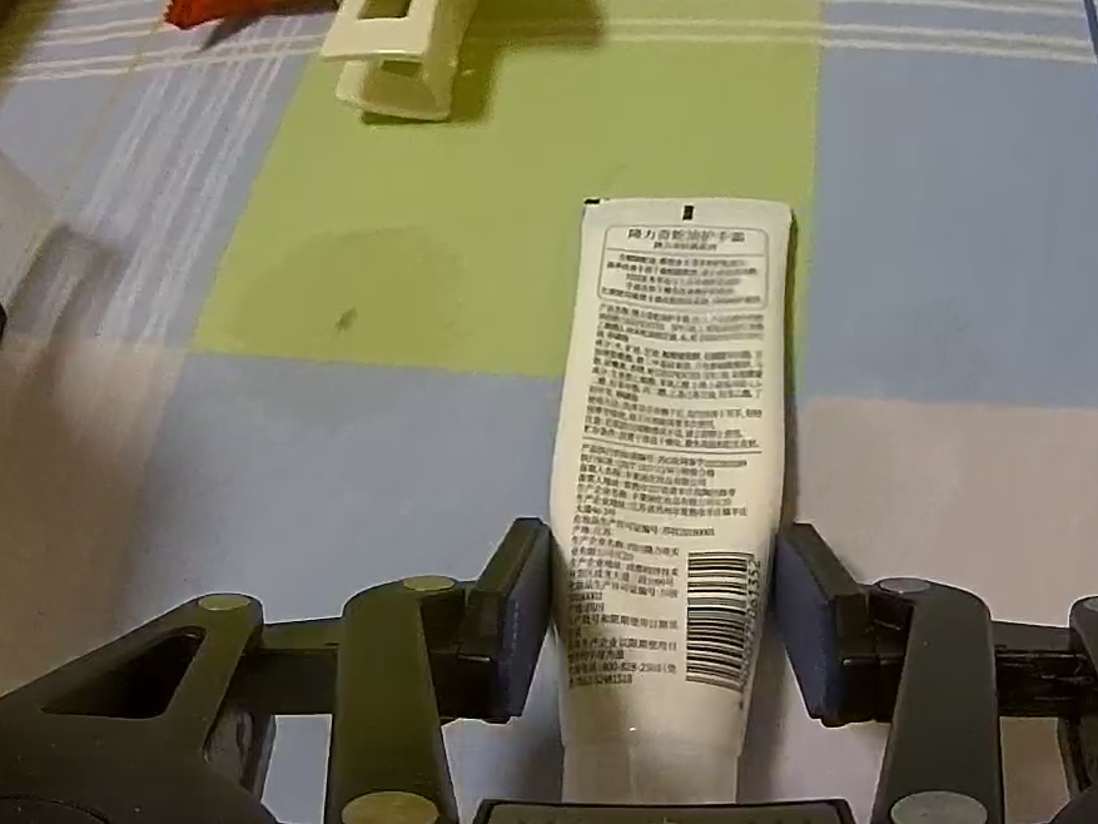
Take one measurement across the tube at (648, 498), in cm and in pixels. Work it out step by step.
True span ≈ 3.8 cm
Edge pixels: (550, 493), (782, 507)
Span in the image = sqrt((782 - 550)^2 + (507 - 493)^2) = 232 px
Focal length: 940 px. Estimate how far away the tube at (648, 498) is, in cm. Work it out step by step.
Depth = focal length * true span / span in the image = 940 * 3.8 / 232 = 15.4 cm
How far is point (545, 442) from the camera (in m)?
0.190
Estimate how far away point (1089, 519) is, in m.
0.167
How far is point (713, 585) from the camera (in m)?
0.141
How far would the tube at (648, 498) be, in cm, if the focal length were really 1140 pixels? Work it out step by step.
Depth = focal length * true span / span in the image = 1140 * 3.8 / 232 = 18.7 cm
